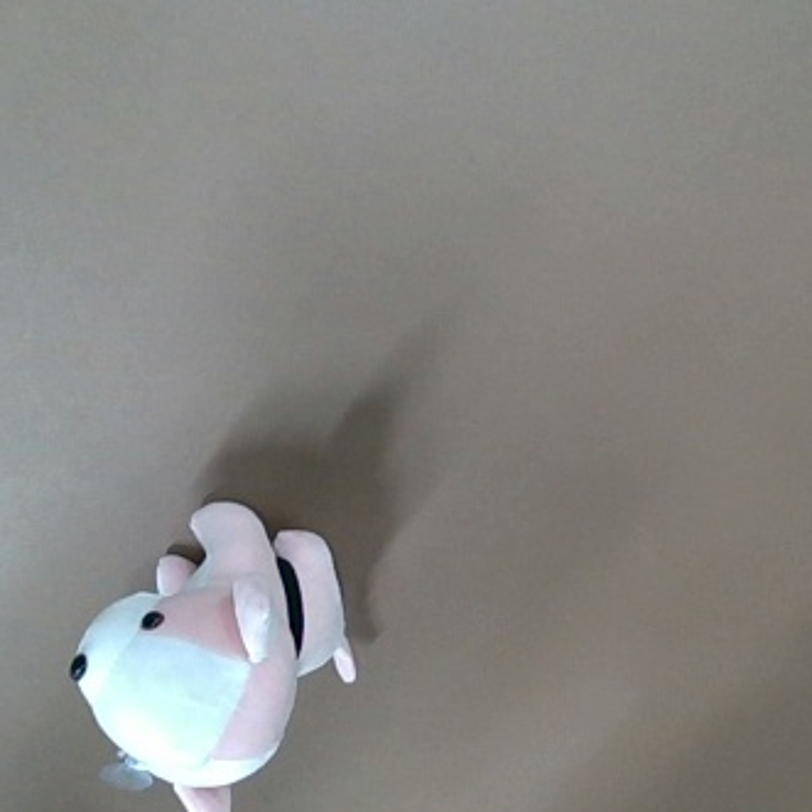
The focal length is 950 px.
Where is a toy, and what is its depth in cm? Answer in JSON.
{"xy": [185, 668], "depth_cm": 46.2}
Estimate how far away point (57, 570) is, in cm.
59.1
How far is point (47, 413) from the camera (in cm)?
54.3
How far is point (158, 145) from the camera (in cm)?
48.3
